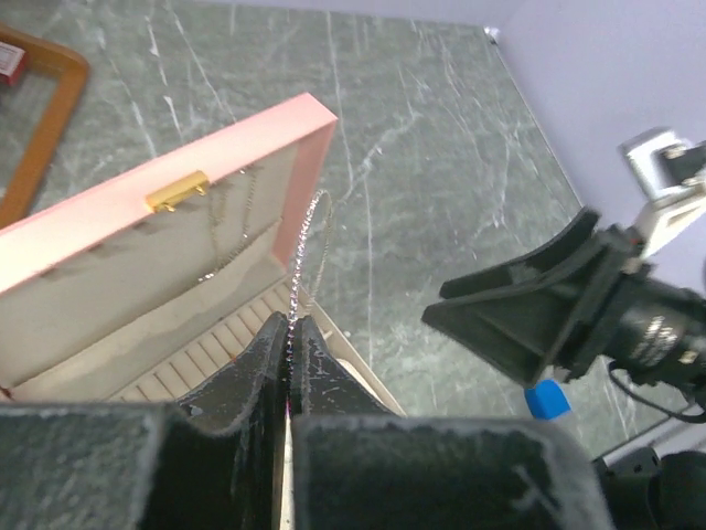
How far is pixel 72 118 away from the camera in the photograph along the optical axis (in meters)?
0.47

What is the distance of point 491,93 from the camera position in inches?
32.08

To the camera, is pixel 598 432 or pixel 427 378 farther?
pixel 598 432

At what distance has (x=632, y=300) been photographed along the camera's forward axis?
274 mm

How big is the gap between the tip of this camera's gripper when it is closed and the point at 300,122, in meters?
0.17

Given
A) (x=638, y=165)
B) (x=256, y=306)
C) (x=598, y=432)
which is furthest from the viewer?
(x=598, y=432)

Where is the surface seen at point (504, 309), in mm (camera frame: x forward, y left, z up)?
(304, -94, -28)

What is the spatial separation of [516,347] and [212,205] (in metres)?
0.21

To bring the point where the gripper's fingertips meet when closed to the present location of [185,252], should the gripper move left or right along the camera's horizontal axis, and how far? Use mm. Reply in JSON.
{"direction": "left", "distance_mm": 92}

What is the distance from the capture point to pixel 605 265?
26.6 cm

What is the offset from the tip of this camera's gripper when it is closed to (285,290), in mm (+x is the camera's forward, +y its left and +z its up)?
(277, 43, -5)

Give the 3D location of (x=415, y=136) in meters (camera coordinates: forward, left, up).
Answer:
(0.689, -0.087, 0.183)

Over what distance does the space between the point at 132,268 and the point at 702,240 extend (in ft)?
2.51

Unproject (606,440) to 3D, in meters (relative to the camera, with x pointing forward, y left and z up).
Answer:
(0.611, -0.312, -0.217)

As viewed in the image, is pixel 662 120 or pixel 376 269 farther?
pixel 662 120

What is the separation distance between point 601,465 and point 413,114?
0.52 meters

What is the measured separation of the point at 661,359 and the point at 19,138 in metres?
0.55

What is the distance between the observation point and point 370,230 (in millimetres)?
584

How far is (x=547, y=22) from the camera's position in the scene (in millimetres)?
851

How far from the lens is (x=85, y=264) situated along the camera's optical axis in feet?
0.77

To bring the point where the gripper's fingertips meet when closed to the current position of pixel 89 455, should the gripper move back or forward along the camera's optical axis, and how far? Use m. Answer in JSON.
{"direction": "back", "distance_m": 0.117}

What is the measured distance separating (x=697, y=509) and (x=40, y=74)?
2.521 feet

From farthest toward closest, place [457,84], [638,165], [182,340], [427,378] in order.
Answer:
[457,84]
[427,378]
[182,340]
[638,165]

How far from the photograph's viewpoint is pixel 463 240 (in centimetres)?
64.6

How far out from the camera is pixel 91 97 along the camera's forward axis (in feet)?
1.62

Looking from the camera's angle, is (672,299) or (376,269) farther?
(376,269)

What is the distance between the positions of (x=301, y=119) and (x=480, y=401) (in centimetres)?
40.3
